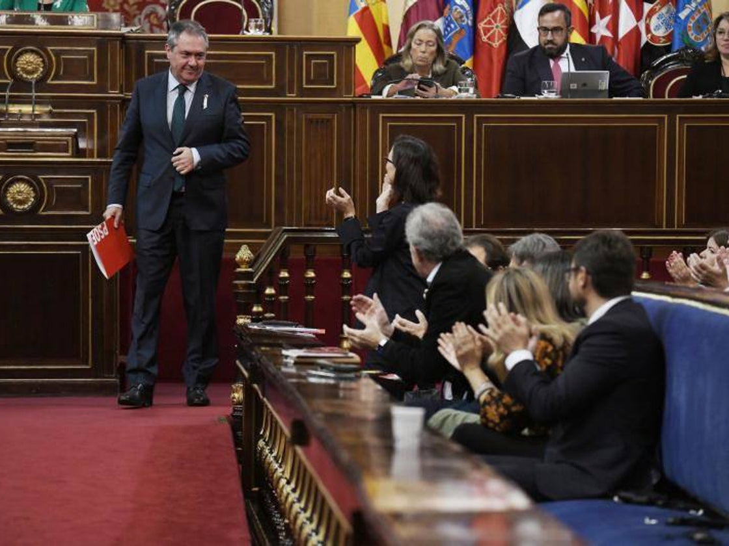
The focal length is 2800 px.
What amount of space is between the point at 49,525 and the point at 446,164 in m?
7.94

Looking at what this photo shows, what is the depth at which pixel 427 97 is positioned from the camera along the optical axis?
1573 cm

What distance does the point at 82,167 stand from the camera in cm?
1289

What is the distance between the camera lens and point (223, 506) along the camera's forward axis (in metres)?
8.58

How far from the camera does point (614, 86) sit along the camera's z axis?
1695 cm

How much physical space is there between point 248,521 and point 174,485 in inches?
25.7

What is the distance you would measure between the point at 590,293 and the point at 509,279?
1.92ft

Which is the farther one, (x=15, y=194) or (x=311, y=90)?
(x=311, y=90)

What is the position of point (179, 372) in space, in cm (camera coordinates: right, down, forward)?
(-94, 51, 1420)

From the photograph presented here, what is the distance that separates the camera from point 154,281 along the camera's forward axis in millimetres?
12180

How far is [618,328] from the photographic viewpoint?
20.1 feet

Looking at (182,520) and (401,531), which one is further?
(182,520)

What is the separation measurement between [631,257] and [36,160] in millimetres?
6767

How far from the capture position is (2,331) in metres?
12.8

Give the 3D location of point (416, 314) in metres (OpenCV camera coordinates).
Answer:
(0.18, 0.15, 9.86)

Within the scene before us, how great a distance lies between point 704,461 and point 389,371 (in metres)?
3.63

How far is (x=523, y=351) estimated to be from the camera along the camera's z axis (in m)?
6.49

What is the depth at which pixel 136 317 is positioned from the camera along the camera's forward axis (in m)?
12.1

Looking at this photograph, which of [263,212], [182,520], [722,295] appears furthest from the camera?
[263,212]

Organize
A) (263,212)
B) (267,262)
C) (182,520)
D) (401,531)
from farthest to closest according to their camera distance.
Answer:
(263,212)
(267,262)
(182,520)
(401,531)

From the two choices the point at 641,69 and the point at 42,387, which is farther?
the point at 641,69

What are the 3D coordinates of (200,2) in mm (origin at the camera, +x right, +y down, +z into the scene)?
(-1078, -1773, 18344)

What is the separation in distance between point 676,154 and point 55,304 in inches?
170
